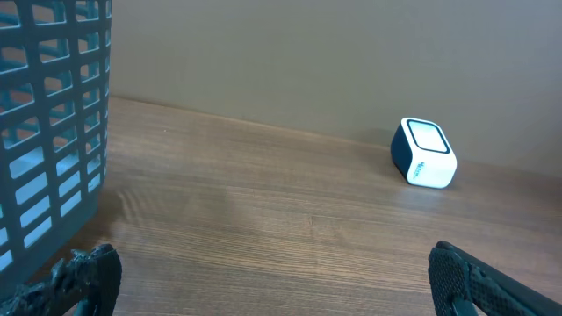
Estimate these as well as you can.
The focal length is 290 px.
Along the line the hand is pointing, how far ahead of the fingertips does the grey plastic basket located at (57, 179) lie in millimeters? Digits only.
123
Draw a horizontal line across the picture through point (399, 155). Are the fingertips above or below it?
below
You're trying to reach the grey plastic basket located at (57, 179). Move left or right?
left
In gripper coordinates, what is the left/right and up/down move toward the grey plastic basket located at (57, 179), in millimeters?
left 178; down 42
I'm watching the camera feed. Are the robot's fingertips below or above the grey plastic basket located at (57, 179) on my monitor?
below
